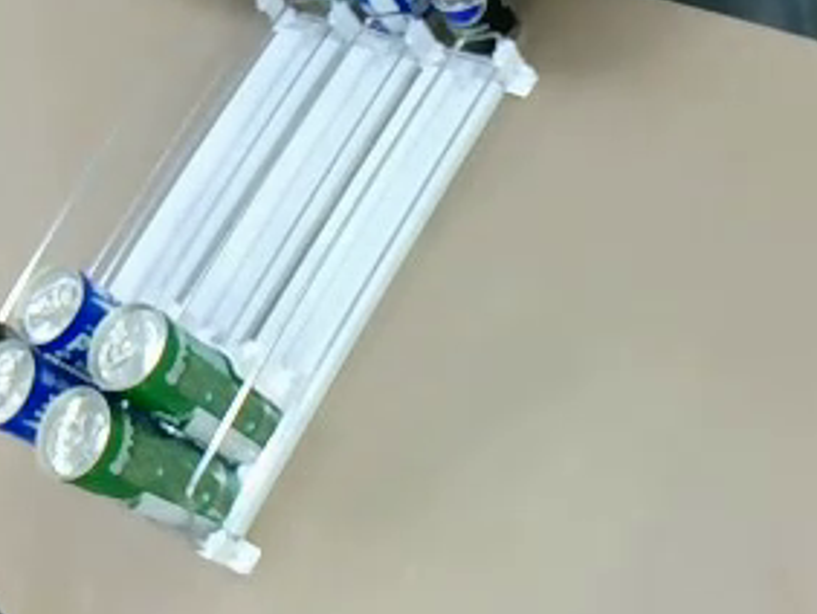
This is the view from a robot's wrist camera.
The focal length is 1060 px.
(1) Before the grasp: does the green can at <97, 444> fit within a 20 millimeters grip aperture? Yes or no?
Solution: No
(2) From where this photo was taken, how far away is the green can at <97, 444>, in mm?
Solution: 526 millimeters
